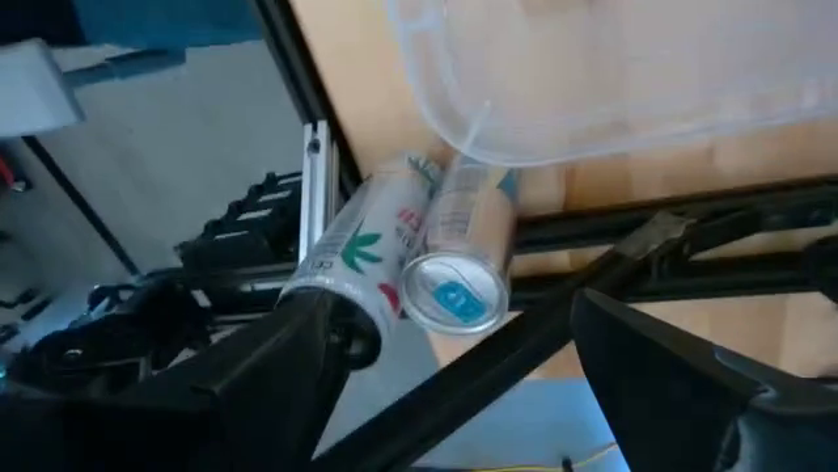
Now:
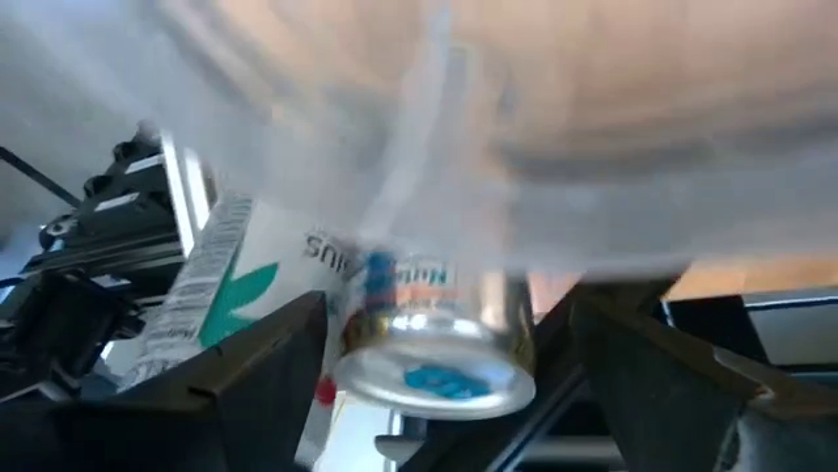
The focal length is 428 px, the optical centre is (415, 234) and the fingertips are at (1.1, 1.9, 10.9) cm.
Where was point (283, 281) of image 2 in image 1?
[382, 245]
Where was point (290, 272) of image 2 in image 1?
[386, 241]
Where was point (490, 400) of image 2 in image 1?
[483, 319]
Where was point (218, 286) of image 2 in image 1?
[347, 240]
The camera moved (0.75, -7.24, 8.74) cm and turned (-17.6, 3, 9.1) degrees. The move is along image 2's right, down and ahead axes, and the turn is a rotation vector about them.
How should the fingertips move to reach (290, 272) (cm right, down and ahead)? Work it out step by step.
In image 1: (386, 241)
Lens distortion: small
Without the rotation = (386, 241) rotated by (17.6, -3, -9.1) degrees = (352, 113)
Disparity in y = 113 − 272 = -159 px
Pixels from centre = 113 − 234 = -121 px
Depth = (focal length × move down − pixels from centre × move ahead) / disparity = (428 × (-7.24) − (-121) × 8.74) / (-159) = (-3098.72 − (-1057.54)) / (-159) = -2041.18 / (-159) = 12.8 cm
Right of the camera = (x − centre x) × depth / focal length = (290 − 415) × 12.8 / 428 = -3.7 cm
Down from the camera = (y − centre y) × depth / focal length = (272 − 234) × 12.8 / 428 = 1.1 cm
From the fingertips = (right, down, depth) − fingertips = (-3.7, 1.1, 12.8) − (1.1, 1.9, 10.9) = (-4.8, -0.8, 1.9) cm
Is that point where the fingertips would close? no
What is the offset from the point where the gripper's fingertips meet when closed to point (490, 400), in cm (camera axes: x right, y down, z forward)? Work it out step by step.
In image 1: (483, 319)
Lens distortion: small
Without the rotation = (483, 319) rotated by (17.6, -3, -9.1) degrees = (462, 177)
Disparity in y = 177 − 400 = -223 px
Pixels from centre = 177 − 234 = -57 px
Depth = (focal length × move down − pixels from centre × move ahead) / disparity = (428 × (-7.24) − (-57) × 8.74) / (-223) = (-3098.72 − (-498.18)) / (-223) = -2600.54 / (-223) = 11.7 cm
Right of the camera = (x − centre x) × depth / focal length = (490 − 415) × 11.7 / 428 = 2.1 cm
Down from the camera = (y − centre y) × depth / focal length = (400 − 234) × 11.7 / 428 = 4.5 cm
From the fingertips = (right, down, depth) − fingertips = (2.1, 4.5, 11.7) − (1.1, 1.9, 10.9) = (1.0, 2.6, 0.8) cm
Is that point where the fingertips would close? no
